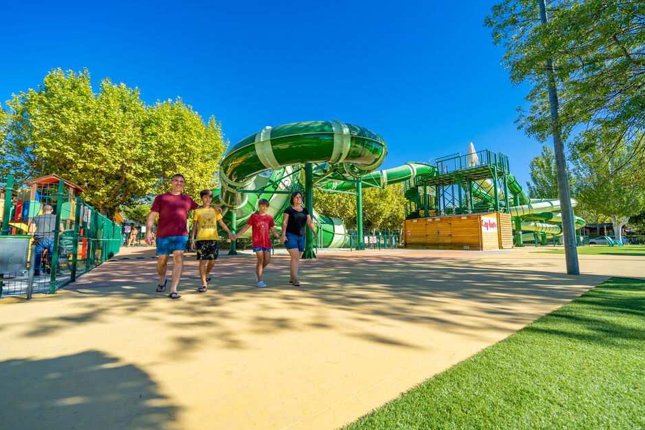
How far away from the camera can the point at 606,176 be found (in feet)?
23.3

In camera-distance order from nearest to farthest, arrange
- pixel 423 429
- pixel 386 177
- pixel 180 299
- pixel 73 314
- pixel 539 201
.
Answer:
pixel 423 429 < pixel 73 314 < pixel 180 299 < pixel 386 177 < pixel 539 201

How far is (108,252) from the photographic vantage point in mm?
12662

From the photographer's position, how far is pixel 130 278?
652cm

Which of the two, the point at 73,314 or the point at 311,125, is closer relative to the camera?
the point at 73,314

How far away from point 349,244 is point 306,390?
987 inches

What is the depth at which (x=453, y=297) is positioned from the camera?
172 inches

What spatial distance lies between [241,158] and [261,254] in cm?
502

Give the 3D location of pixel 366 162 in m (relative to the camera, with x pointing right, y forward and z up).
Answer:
(1.52, 10.37, 1.84)

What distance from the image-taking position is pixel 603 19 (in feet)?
17.4

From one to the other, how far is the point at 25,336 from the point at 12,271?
6.33 feet

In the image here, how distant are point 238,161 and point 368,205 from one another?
91.4 feet

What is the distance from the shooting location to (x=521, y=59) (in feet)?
23.6

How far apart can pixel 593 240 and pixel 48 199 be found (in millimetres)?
51683

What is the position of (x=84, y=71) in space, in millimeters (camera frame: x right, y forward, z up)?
(-14753, 17964, 8924)

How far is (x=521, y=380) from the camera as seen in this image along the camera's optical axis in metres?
1.82

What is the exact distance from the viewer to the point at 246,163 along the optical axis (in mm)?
9509

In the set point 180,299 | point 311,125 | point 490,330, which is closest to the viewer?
point 490,330

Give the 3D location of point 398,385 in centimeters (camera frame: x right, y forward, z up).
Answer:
(45, 182, -102)

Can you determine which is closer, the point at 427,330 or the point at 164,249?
the point at 427,330

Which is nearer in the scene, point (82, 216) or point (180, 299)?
point (180, 299)

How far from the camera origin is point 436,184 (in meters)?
27.3

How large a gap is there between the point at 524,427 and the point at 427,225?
24899 millimetres
